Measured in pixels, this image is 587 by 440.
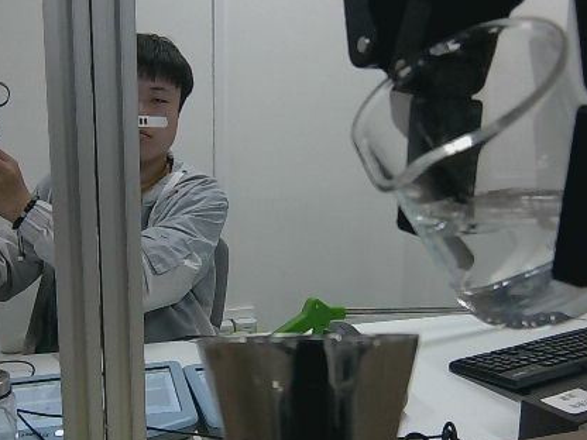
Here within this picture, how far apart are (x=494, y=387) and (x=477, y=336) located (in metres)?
0.261

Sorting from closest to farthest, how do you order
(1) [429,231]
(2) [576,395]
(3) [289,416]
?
1. (3) [289,416]
2. (1) [429,231]
3. (2) [576,395]

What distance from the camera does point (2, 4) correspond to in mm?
2156

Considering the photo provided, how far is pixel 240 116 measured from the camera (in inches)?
97.82

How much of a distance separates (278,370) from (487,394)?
3.240ft

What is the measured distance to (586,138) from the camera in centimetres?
12.0

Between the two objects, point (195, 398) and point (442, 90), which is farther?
point (195, 398)

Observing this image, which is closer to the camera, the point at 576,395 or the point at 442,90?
the point at 442,90

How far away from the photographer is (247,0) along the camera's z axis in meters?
2.439

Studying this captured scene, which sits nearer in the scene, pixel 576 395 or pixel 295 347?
pixel 295 347

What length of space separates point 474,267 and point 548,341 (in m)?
1.157

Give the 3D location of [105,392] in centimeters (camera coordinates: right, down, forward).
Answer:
(-14.3, 13.1, 48.7)

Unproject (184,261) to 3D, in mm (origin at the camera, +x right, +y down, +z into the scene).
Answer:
(-208, 79, 1236)

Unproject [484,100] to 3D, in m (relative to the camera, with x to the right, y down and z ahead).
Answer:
(0.044, -0.028, 0.157)

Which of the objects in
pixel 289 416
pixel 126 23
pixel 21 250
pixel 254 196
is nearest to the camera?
pixel 289 416

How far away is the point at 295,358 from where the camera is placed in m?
0.118

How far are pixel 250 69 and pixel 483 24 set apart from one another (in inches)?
93.93

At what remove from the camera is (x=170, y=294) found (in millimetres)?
1219

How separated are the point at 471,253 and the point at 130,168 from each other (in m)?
0.364

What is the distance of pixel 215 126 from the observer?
2.458 metres

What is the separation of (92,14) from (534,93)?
0.380m

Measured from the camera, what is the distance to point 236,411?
12.5 cm

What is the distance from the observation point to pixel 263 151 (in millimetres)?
2534
